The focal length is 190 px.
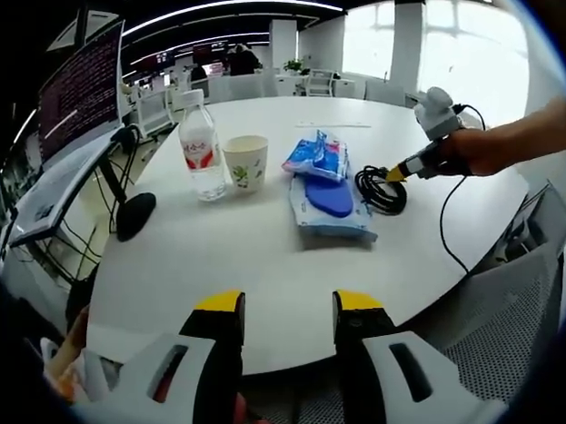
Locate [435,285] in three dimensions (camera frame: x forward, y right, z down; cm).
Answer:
(17.8, 19.9, 9.8)

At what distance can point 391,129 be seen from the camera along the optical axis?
2.021 feet

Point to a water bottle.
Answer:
(200, 149)

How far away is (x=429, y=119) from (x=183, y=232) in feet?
1.323

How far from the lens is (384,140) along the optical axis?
51.8cm

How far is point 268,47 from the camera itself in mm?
4001

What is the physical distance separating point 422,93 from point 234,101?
2795 millimetres

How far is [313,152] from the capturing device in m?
0.363

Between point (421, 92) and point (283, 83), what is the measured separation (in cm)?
229.5

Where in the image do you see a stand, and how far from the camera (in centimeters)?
(135,216), 24.8 centimeters

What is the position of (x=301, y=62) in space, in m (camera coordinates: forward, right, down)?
(2.962, 0.337, -2.986)

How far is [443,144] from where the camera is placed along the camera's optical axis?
19.7 cm

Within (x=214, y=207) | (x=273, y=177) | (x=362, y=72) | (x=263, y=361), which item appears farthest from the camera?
(x=362, y=72)

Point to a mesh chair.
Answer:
(511, 320)

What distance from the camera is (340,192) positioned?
29.4 centimetres

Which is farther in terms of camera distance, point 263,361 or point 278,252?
point 278,252

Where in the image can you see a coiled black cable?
[381, 187]

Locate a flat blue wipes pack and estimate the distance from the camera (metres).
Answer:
(327, 200), 0.282 metres

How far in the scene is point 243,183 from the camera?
296 millimetres

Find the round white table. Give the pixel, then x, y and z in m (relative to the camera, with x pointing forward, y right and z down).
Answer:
[265, 256], at (0.227, -0.021, 0.054)

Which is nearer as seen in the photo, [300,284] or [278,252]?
[300,284]

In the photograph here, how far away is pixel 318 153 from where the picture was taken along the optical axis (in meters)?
0.329

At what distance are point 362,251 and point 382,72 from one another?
3.991 m
